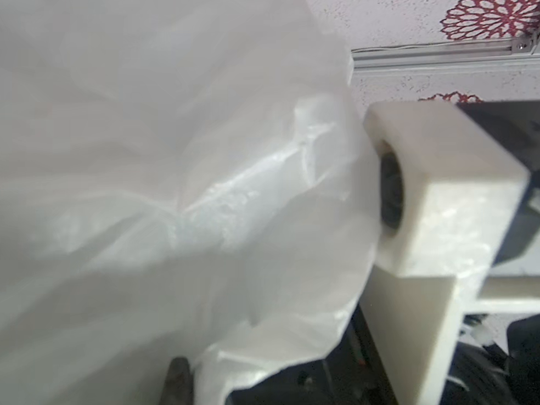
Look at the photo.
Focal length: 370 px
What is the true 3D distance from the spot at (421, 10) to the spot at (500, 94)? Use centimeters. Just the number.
24
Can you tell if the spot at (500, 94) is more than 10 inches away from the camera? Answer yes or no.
Yes.
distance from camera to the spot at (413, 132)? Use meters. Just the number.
0.09
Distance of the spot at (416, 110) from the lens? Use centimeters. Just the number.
9
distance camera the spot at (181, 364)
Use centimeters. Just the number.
9
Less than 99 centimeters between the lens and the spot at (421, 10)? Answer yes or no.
Yes.
